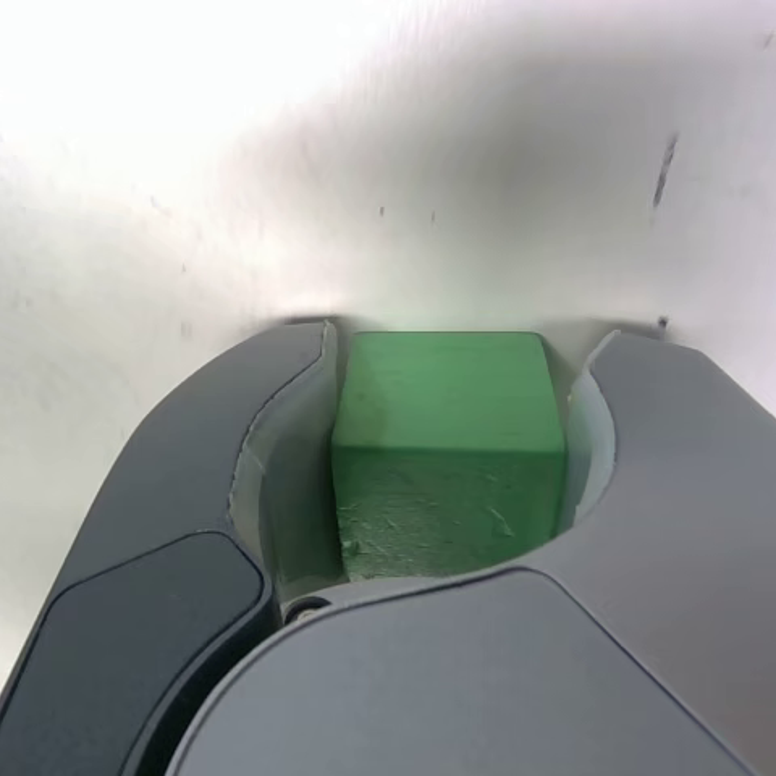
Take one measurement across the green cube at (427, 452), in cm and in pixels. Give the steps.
Real span ≈ 3.9 cm
Edge pixels: (334, 458), (563, 445)
Span in pixels = sqrt((563 - 334)^2 + (458 - 445)^2) = 229 px
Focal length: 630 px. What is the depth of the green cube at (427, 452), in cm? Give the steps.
Depth = focal length * real span / span in pixels = 630 * 3.9 / 229 = 10.7 cm
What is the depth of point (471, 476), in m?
0.109
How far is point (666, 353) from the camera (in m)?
0.097
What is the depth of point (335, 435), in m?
0.113
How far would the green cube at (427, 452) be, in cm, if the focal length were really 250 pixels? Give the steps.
Depth = focal length * real span / span in pixels = 250 * 3.9 / 229 = 4.3 cm
